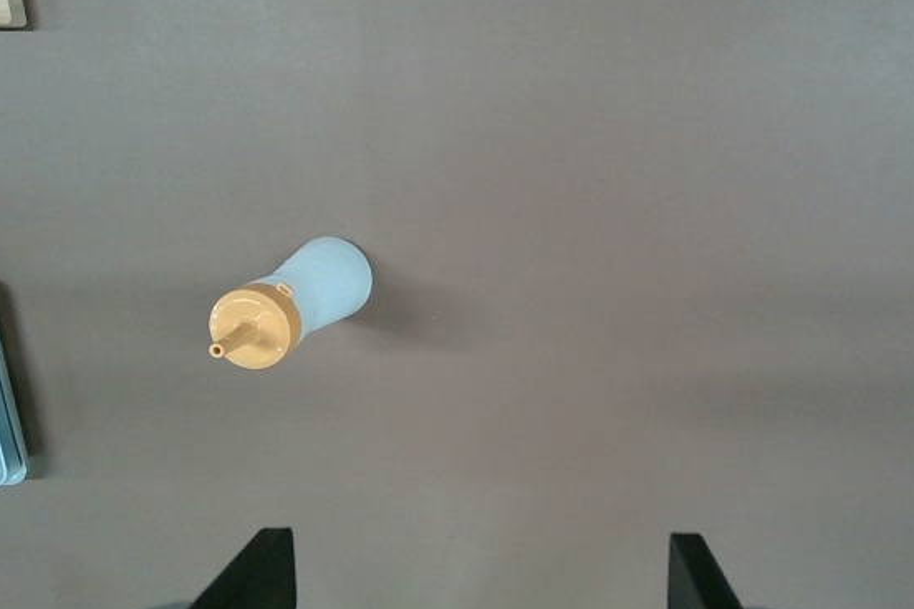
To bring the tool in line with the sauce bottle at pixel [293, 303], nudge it left.
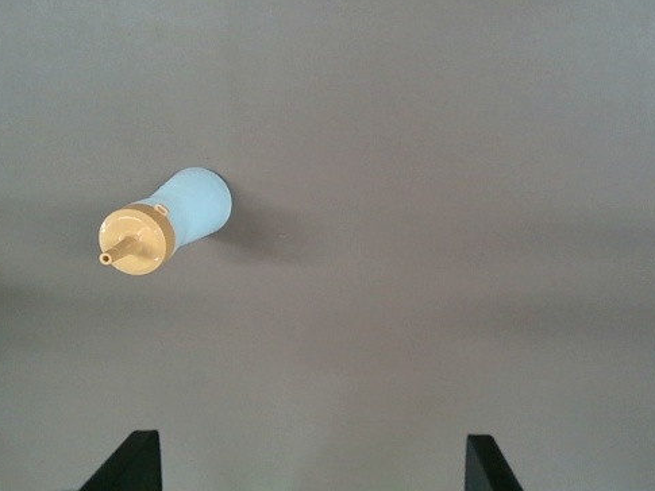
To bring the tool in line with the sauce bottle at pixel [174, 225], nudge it left.
